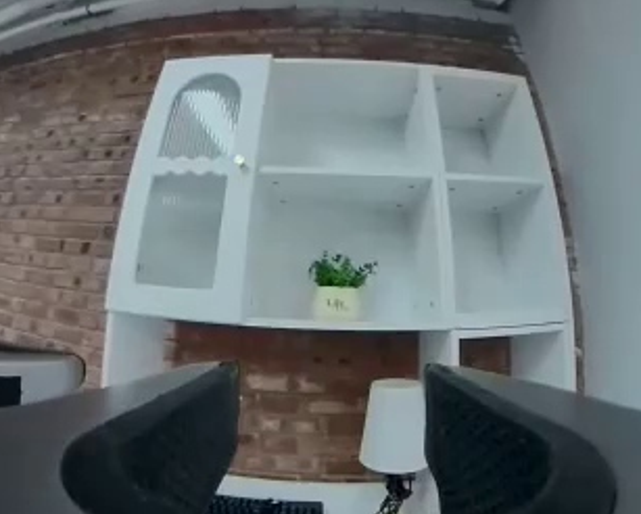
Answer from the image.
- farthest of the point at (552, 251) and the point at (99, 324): the point at (99, 324)
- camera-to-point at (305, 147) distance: 92.0 centimetres
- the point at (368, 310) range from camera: 83.9 centimetres
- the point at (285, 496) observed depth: 73.9 centimetres
